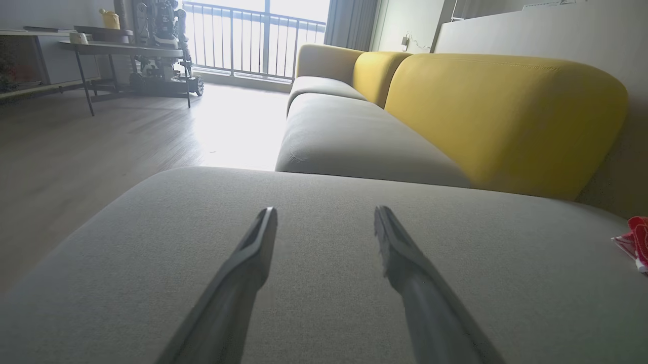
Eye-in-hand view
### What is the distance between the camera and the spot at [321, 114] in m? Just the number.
1.00

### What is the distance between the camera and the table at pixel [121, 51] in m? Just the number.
1.66

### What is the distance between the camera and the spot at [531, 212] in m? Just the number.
0.46

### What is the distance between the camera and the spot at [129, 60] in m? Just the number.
2.45

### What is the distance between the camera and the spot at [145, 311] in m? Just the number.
0.21

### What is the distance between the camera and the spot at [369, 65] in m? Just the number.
2.05

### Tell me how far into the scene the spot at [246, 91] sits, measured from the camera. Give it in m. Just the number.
3.28

